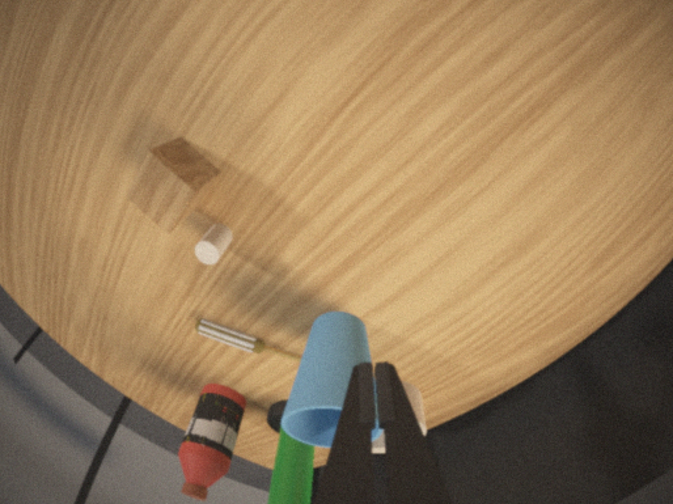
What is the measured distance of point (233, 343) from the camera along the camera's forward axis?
27.6 centimetres

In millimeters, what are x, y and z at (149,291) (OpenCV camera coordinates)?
(-193, 40, 271)

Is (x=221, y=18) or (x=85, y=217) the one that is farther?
(x=85, y=217)

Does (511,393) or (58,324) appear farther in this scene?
(511,393)

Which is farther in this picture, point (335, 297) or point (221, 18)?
point (335, 297)

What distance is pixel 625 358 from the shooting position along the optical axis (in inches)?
11.34

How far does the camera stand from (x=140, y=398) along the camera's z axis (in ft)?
1.352

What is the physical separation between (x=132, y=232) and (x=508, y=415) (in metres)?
0.586

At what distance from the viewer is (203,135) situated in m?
0.190

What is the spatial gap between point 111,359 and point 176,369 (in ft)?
0.440

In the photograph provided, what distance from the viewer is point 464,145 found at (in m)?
0.184

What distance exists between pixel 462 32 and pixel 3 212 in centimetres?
55.3

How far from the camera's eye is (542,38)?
136mm

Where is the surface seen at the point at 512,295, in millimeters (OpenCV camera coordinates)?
(163, 40, 246)

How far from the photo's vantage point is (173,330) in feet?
0.981

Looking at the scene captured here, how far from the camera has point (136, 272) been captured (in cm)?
26.0

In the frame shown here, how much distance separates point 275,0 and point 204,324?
27.9cm
